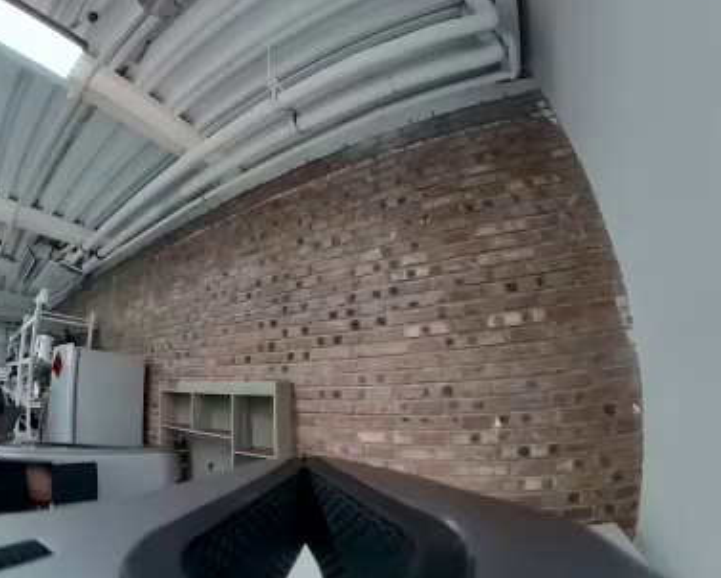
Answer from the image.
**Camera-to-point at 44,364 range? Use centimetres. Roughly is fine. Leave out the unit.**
154

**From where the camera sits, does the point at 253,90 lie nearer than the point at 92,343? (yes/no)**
yes

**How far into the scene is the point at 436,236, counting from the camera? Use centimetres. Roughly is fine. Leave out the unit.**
120

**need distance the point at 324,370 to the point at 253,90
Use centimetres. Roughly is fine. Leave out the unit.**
154

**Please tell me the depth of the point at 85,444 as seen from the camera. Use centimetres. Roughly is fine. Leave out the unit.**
105

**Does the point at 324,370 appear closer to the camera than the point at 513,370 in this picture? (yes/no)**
no

